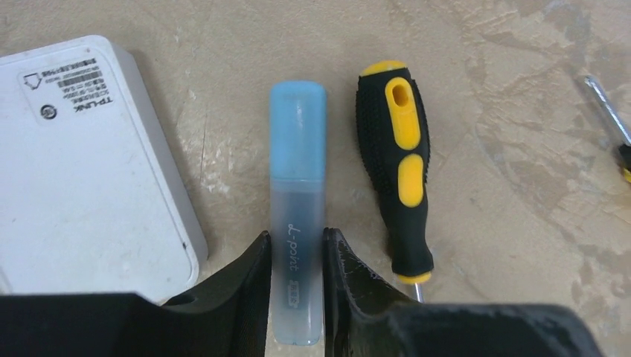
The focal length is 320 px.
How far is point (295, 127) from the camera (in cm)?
12.9
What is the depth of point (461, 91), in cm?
16.3
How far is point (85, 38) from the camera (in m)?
0.113
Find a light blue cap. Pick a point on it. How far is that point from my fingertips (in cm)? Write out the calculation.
Where the fingertips would meet: at (303, 233), depth ≈ 14.8 cm
Light blue cap: at (296, 96), depth ≈ 12.7 cm
Ahead = object depth − fingertip depth = 12.7 − 14.8 = -2.1 cm
Right of the fingertips ≈ -0.2 cm
Down from the fingertips ≈ -5.8 cm
Total distance = √(ahead² + right² + down²) = √((-2.1)² + (-0.2)² + (-5.8)²) = 6.2 cm
